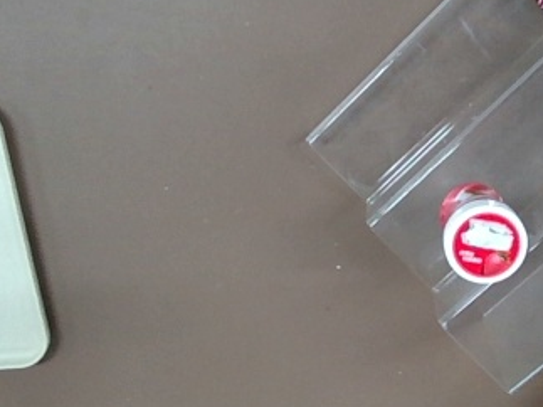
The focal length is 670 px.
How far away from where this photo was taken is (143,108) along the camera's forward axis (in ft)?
2.025

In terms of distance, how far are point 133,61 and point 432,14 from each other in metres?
0.260

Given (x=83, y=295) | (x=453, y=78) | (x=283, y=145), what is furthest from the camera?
(x=83, y=295)

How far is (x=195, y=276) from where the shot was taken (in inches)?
25.47

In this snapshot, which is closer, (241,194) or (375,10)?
(375,10)

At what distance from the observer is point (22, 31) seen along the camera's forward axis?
622mm

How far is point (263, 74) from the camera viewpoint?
58.9cm

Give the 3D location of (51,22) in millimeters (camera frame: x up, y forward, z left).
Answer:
(153, 614, 183)

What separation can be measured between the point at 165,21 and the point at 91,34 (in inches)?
2.58

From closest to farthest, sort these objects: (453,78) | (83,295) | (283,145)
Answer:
(453,78) < (283,145) < (83,295)

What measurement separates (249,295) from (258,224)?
70 mm

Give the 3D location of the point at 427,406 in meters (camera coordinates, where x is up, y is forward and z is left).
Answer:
(-0.199, 0.635, -0.152)

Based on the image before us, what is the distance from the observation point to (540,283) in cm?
53.0

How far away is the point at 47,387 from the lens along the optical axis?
2.325 ft

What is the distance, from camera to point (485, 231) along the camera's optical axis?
36.9 cm

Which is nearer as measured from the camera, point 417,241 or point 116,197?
point 417,241

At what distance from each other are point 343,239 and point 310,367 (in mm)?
134

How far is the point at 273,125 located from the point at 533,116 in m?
0.229

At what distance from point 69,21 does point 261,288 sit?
0.934 ft

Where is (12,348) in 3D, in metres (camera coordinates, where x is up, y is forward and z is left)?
(-0.142, 0.701, 0.247)

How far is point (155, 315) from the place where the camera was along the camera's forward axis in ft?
2.185

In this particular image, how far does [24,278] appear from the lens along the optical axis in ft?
2.225

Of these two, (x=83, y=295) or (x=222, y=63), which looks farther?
(x=83, y=295)
